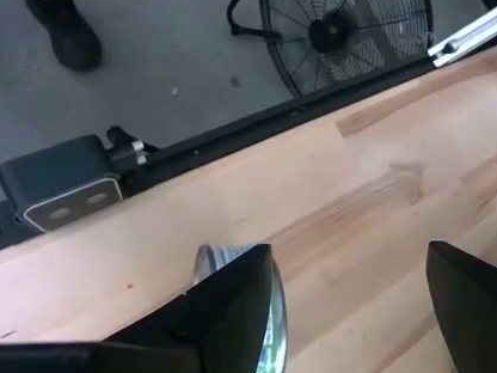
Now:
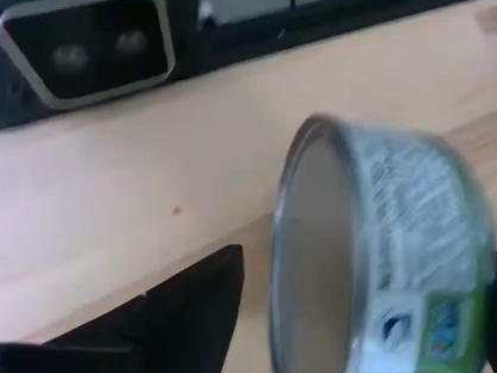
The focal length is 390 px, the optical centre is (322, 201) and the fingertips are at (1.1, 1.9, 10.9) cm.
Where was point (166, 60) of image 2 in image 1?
[119, 197]
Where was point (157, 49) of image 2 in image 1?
[113, 196]
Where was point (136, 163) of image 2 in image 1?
[100, 257]
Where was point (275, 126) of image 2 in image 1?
[191, 222]
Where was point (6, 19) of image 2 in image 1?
[28, 210]
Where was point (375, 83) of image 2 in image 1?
[264, 183]
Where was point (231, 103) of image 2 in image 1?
[162, 209]
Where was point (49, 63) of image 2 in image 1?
[47, 218]
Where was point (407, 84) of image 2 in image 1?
[287, 180]
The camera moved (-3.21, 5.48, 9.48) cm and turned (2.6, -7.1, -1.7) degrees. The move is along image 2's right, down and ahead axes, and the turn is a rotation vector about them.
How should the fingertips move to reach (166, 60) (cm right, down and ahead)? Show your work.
Same point in image 1: (119, 197)
Lens distortion: small
Without the rotation = (119, 197) rotated by (-2.6, 7.1, 1.7) degrees = (177, 209)
Shift in y = 209 - 60 = 149 px
Pixels from centre = 209 - 201 = 8 px
Depth = (focal length * move down - pixels from centre * move ahead) / shift = (390 * 5.48 - 8 * 9.48) / 149 = (2137.2 - 75.84) / 149 = 2061.36 / 149 = 13.8 cm
Right of the camera = (x - centre x) * depth / focal length = (166 - 322) * 13.8 / 390 = -5.5 cm
Down from the camera = (y - centre y) * depth / focal length = (60 - 201) * 13.8 / 390 = -5.0 cm
From the fingertips = (right, down, depth) - fingertips = (-5.5, -5.0, 13.8) - (1.1, 1.9, 10.9) = (-6.6, -6.9, 2.9) cm
Between the fingers? no
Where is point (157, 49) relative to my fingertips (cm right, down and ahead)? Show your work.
Same point in image 1: (113, 196)
Lens distortion: small
Without the rotation = (113, 196) rotated by (-2.6, 7.1, 1.7) degrees = (172, 208)
Shift in y = 208 - 49 = 159 px
Pixels from centre = 208 - 201 = 7 px
Depth = (focal length * move down - pixels from centre * move ahead) / shift = (390 * 5.48 - 7 * 9.48) / 159 = (2137.2 - 66.36) / 159 = 2070.84 / 159 = 13.0 cm
Right of the camera = (x - centre x) * depth / focal length = (157 - 322) * 13.0 / 390 = -5.5 cm
Down from the camera = (y - centre y) * depth / focal length = (49 - 201) * 13.0 / 390 = -5.1 cm
From the fingertips = (right, down, depth) - fingertips = (-5.5, -5.1, 13.0) - (1.1, 1.9, 10.9) = (-6.6, -7.0, 2.1) cm
Between the fingers? no
